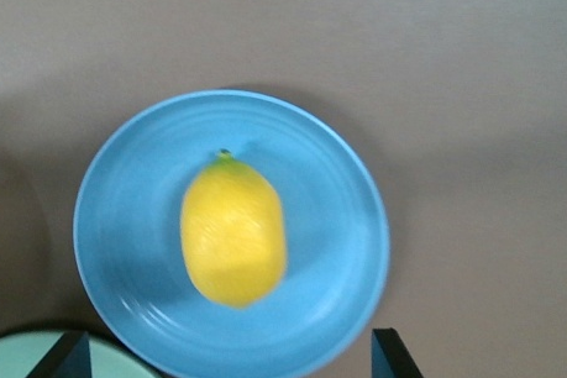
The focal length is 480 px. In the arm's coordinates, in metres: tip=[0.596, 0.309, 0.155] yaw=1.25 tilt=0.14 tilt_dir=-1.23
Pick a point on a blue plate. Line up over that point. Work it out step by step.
Blue plate: pixel (273, 342)
Spot straight below the gripper: (261, 238)
Gap right in the picture ≈ 0.003 m
Gap up in the picture ≈ -0.094 m
Picture right, in the arm's axes = (cos(yaw), sin(yaw)) = (cos(1.25), sin(1.25)) = (0.315, 0.949)
Picture up, in the arm's axes = (-sin(yaw), cos(yaw)) = (-0.949, 0.315)
Move = gap right · picture right + gap up · picture up = 0.003 · (0.315, 0.949) + (-0.094) · (-0.949, 0.315) = (0.090, -0.027) m
New position = tip + move = (0.596, 0.309) + (0.090, -0.027) = (0.686, 0.282) m
Distance to move = √(0.090² + (-0.027)²) = 0.094 m
Lined up before moving (within 0.02 m)? 0.094 ≥ 0.02, so no
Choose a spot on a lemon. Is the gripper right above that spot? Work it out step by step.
Lemon: pixel (231, 209)
Spot straight below the gripper: (261, 238)
Gap right in the picture ≈ -0.016 m
Gap up in the picture ≈ 0.016 m
Picture right, in the arm's axes = (cos(yaw), sin(yaw)) = (cos(1.25), sin(1.25)) = (0.315, 0.949)
Picture up, in the arm's axes = (-sin(yaw), cos(yaw)) = (-0.949, 0.315)
Move = gap right · picture right + gap up · picture up = -0.016 · (0.315, 0.949) + 0.016 · (-0.949, 0.315) = (-0.020, -0.010) m
New position = tip + move = (0.596, 0.309) + (-0.020, -0.010) = (0.576, 0.299) m
Distance to move = √((-0.020)² + (-0.010)²) = 0.022 m
Lined up (within 0.02 m)? 0.022 ≥ 0.02, so no
